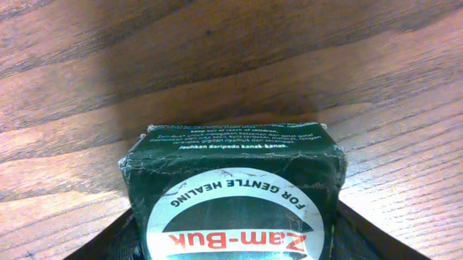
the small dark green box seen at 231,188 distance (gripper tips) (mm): 37
